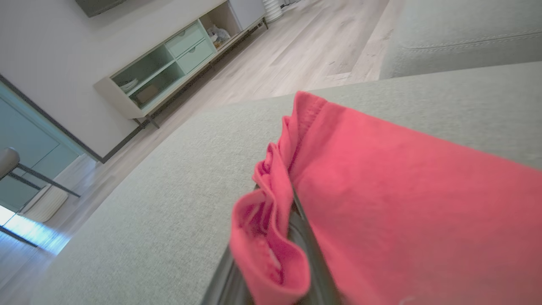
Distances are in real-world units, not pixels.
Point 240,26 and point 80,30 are 1.44m apart.
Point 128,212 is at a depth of 0.29m.
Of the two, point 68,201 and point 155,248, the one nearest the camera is point 155,248.
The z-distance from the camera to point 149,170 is 0.36m.
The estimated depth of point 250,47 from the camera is 2.33m.
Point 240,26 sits 2.25m from the camera.
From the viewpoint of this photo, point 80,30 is 1.53m away.
